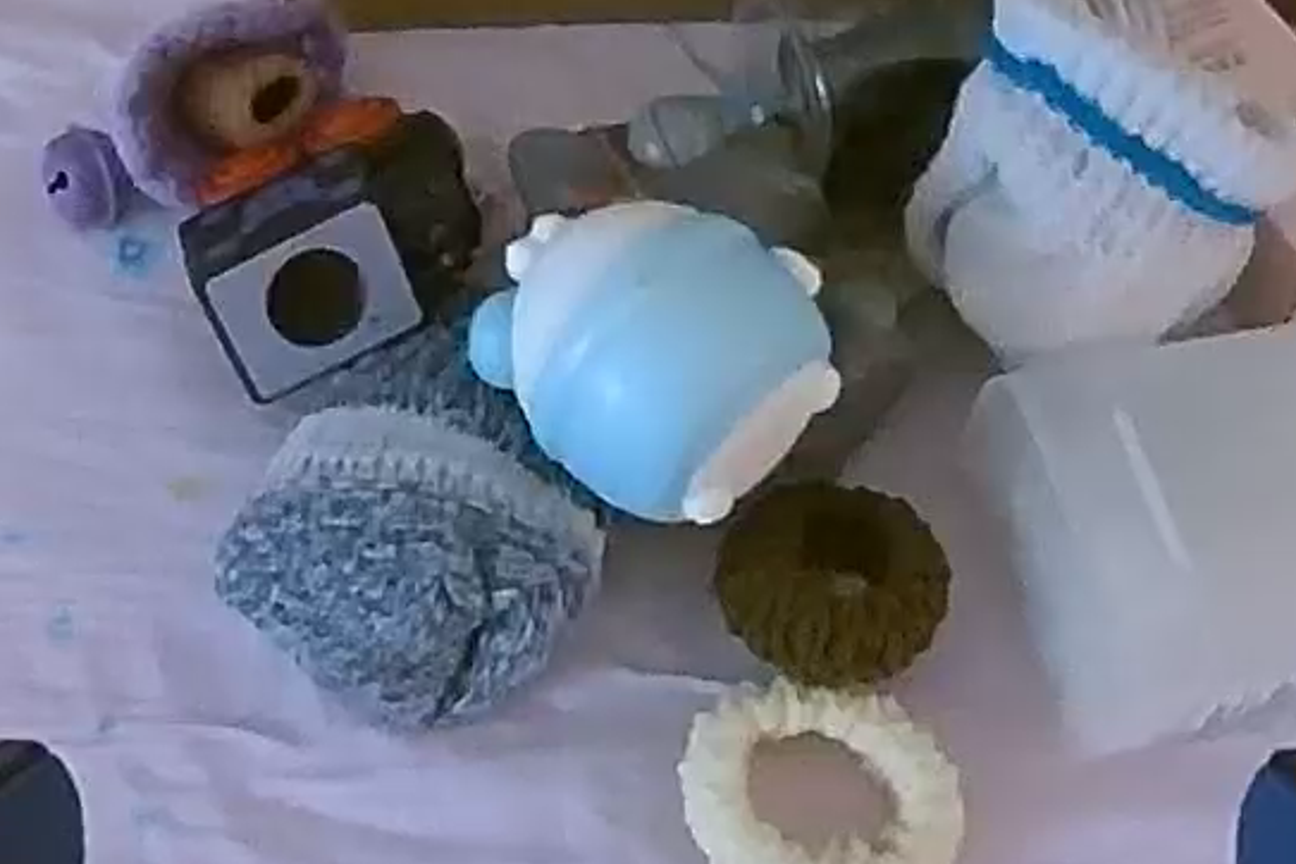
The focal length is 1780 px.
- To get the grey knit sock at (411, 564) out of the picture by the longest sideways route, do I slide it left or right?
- right
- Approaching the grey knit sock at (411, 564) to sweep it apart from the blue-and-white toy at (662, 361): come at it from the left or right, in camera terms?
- right
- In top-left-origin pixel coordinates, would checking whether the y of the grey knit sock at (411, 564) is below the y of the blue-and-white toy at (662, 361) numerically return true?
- no
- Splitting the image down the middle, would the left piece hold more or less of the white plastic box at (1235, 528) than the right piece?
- less
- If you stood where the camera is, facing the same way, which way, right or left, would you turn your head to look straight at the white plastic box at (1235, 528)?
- right
